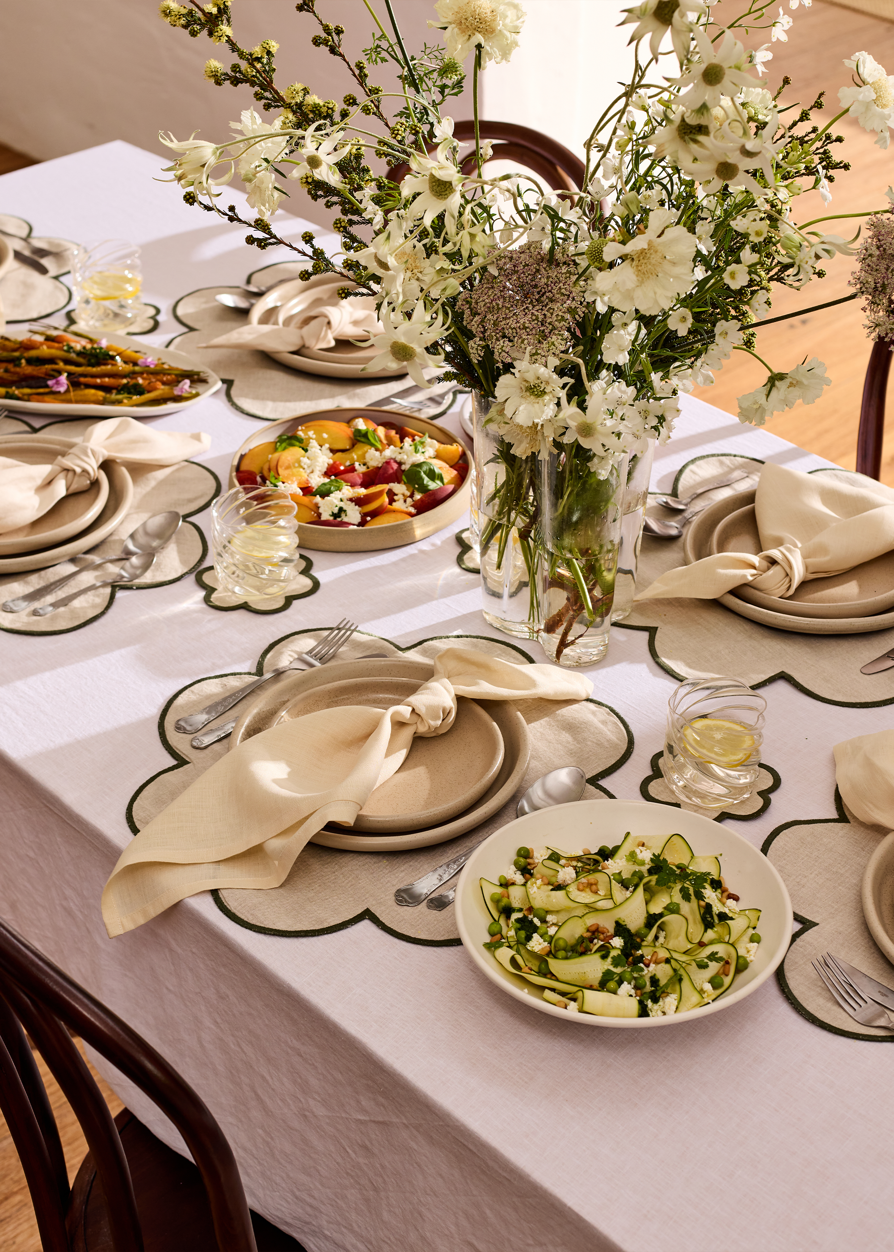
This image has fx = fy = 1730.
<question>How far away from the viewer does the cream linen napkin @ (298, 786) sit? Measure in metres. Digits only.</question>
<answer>1.37</answer>
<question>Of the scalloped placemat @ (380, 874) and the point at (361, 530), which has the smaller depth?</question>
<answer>scalloped placemat @ (380, 874)</answer>
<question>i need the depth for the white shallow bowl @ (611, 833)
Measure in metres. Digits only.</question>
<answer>1.34</answer>
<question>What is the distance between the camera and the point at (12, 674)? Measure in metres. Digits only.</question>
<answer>1.56</answer>
